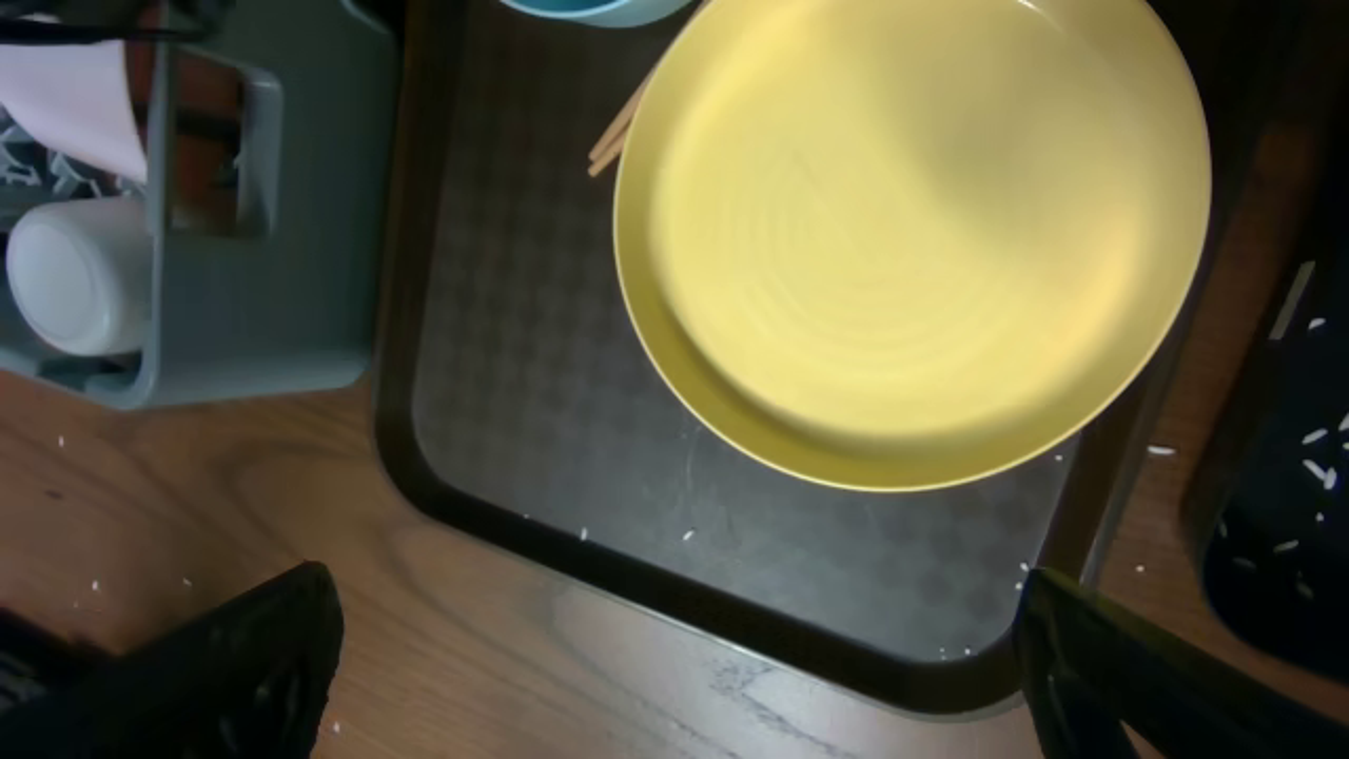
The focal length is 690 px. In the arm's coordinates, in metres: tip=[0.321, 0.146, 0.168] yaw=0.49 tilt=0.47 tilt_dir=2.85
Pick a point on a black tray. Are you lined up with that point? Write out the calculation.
Black tray: pixel (544, 450)
Going straight down, the gripper lands at: (826, 426)
Error right in the picture ≈ -0.123 m
Error up in the picture ≈ -0.020 m
Picture right, in the arm's axes = (cos(yaw), sin(yaw)) = (cos(0.49), sin(0.49)) = (0.882, 0.471)
Picture up, in the arm's axes = (-sin(yaw), cos(yaw)) = (-0.471, 0.882)
Move = error right × picture right + error up × picture up = -0.123 × (0.882, 0.471) + (-0.020) × (-0.471, 0.882) = (-0.099, -0.076) m
Target = tip + move = (0.321, 0.146) + (-0.099, -0.076) = (0.222, 0.070) m
Length of the move = √((-0.099)² + (-0.076)²) = 0.125 m
Lined up (within 0.02 m)? 0.125 ≥ 0.02, so no
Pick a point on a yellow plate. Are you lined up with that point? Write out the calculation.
Yellow plate: pixel (911, 218)
Going straight down, the gripper lands at: (826, 426)
Error right in the picture ≈ 0.027 m
Error up in the picture ≈ 0.075 m
Picture right, in the arm's axes = (cos(yaw), sin(yaw)) = (cos(0.49), sin(0.49)) = (0.882, 0.471)
Picture up, in the arm's axes = (-sin(yaw), cos(yaw)) = (-0.471, 0.882)
Move = error right × picture right + error up × picture up = 0.027 × (0.882, 0.471) + 0.075 × (-0.471, 0.882) = (-0.012, 0.079) m
Target = tip + move = (0.321, 0.146) + (-0.012, 0.079) = (0.309, 0.225) m
Length of the move = √((-0.012)² + 0.079²) = 0.080 m
Lined up (within 0.02 m)? 0.080 ≥ 0.02, so no
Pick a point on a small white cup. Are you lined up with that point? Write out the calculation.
Small white cup: pixel (81, 245)
Going straight down, the gripper lands at: (826, 426)
Error right in the picture ≈ -0.249 m
Error up in the picture ≈ 0.065 m
Picture right, in the arm's axes = (cos(yaw), sin(yaw)) = (cos(0.49), sin(0.49)) = (0.882, 0.471)
Picture up, in the arm's axes = (-sin(yaw), cos(yaw)) = (-0.471, 0.882)
Move = error right × picture right + error up × picture up = -0.249 × (0.882, 0.471) + 0.065 × (-0.471, 0.882) = (-0.250, -0.060) m
Target = tip + move = (0.321, 0.146) + (-0.250, -0.060) = (0.071, 0.086) m
Length of the move = √((-0.250)² + (-0.060)²) = 0.257 m
Lined up (within 0.02 m)? 0.257 ≥ 0.02, so no
